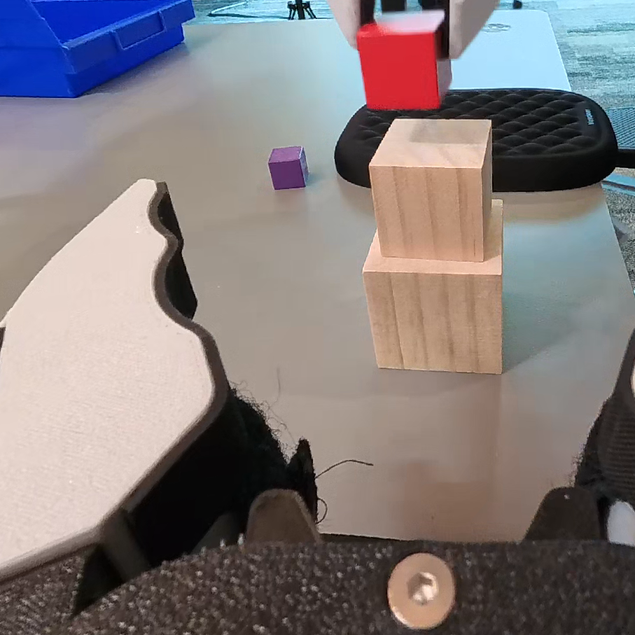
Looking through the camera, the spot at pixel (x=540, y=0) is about 116.8 in away.
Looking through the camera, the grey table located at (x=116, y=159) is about 17.3 in away.
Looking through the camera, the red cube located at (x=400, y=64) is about 6.5 in away.
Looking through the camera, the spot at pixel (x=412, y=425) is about 8.5 in away.
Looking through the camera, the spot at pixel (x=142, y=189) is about 4.7 in away.
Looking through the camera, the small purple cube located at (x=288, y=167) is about 13.9 in away.
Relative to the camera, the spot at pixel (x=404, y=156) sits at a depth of 7.2 in.
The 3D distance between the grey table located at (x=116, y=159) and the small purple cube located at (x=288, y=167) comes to 6.2 in.
